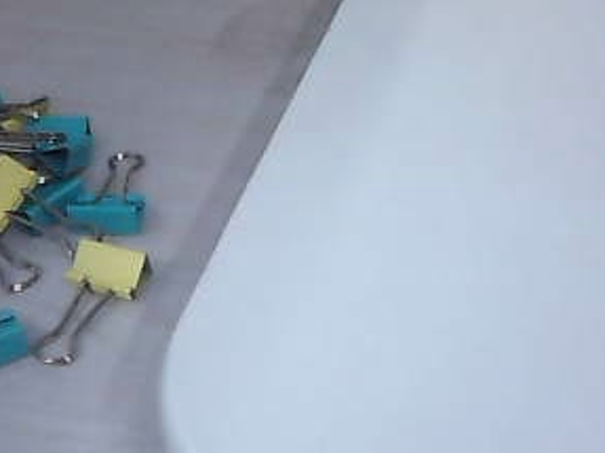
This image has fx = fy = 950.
Out of the spot at pixel (298,190) and the spot at pixel (148,91), closest to the camera is the spot at pixel (298,190).
How much farther the spot at pixel (55,274) is than the spot at pixel (523,388) from the camera: 10.7 cm.
The Euclidean distance from the spot at pixel (148,91) to the spot at pixel (55,274) measures 12.0 cm.
Between the spot at pixel (344,350) and the spot at pixel (199,161), the lens is nearest to the spot at pixel (344,350).
The spot at pixel (344,350) and the spot at pixel (523,388) are 3.9 cm apart.
